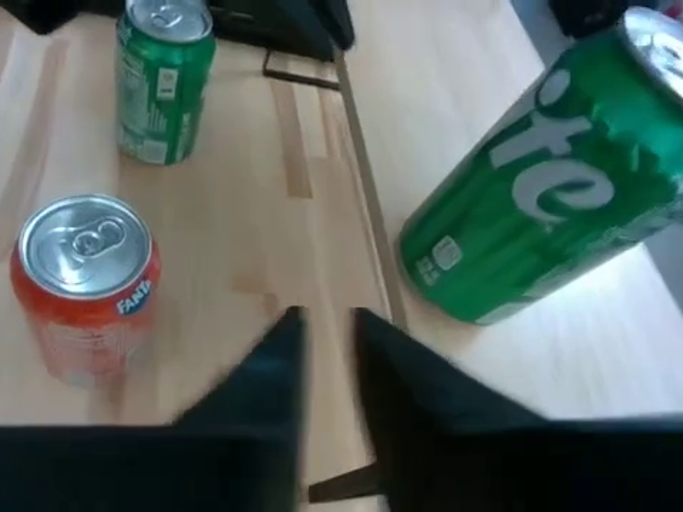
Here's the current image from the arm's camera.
distance from the point at (673, 361) to the black shelf post located at (356, 142) is roughly 21.4 cm
A string stretched from the orange Fanta can located at (86, 285) to the point at (160, 384) would measure 12.7 cm.
In this photo, of the point at (456, 29) and the point at (160, 384), the one closer to the camera is the point at (160, 384).
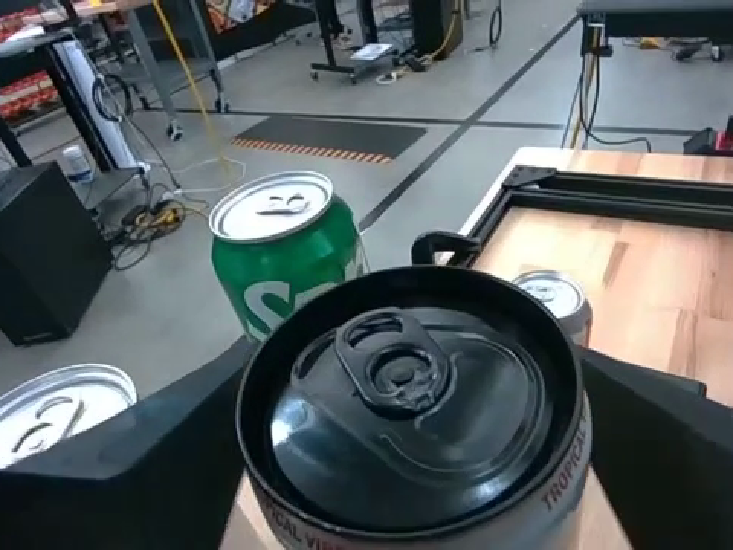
distance from the black-topped can located at (410, 405) to the point at (660, 329) is roughly 46.3 cm
A string stretched from the silver-topped can located at (45, 413) to the green Sprite can located at (284, 251) would measure 9.3 cm.
In this photo, of the point at (86, 57) and the silver-topped can located at (45, 413), the one closer to the camera is the silver-topped can located at (45, 413).
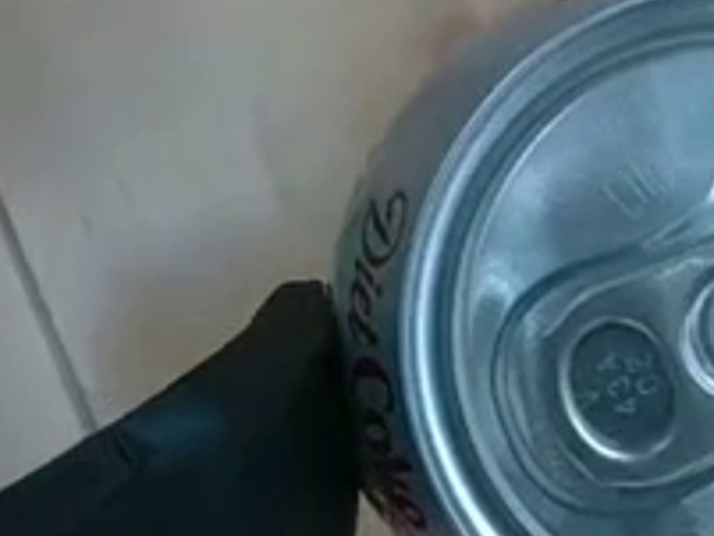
distance from the point at (619, 179) to the silver-topped can located at (708, 374) is roughly 1.7 cm
A string stretched from the point at (602, 367) to the point at (193, 214) would measure 13.0 cm.
In this photo, of the point at (495, 101) and the point at (150, 378), the one closer to the camera is the point at (495, 101).
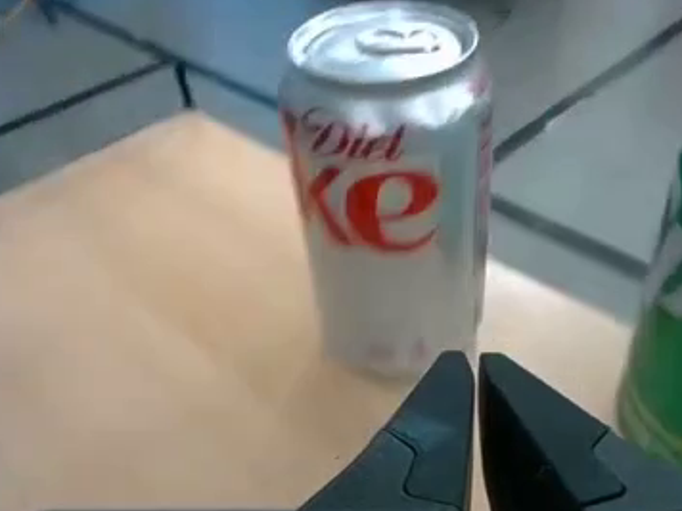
distance from the shelf located at (108, 303) to the silver Diet Coke can located at (387, 190) is roughly 17.2 cm
A string stretched from the point at (299, 404) to the point at (16, 31) would measure 379.1 cm.
In this photo, of the shelf located at (108, 303) and the point at (535, 196), the one closer to the camera is the shelf located at (108, 303).
